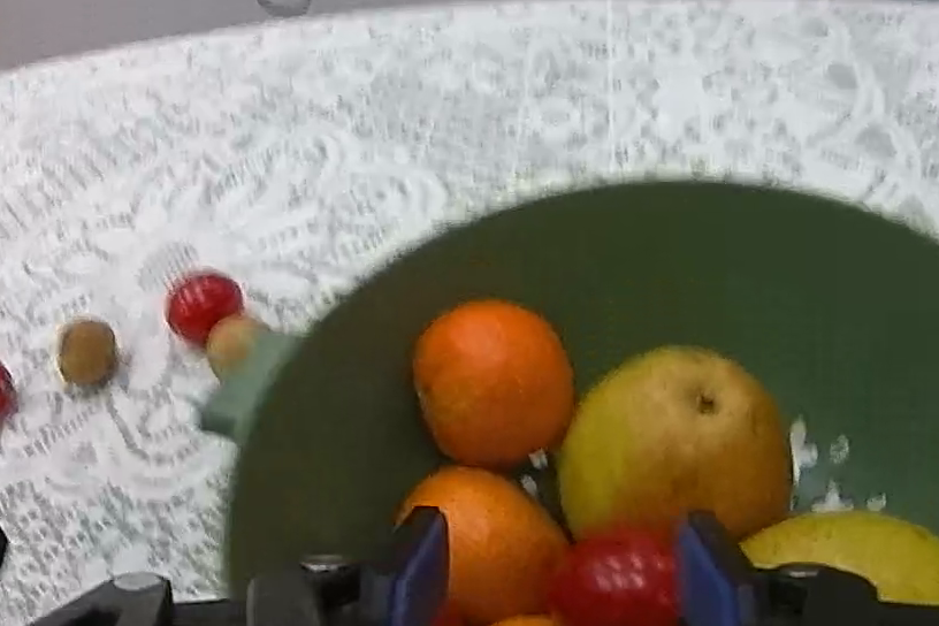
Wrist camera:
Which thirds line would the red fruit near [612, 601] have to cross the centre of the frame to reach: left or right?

left

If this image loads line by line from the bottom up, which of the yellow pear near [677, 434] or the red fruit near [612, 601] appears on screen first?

the red fruit

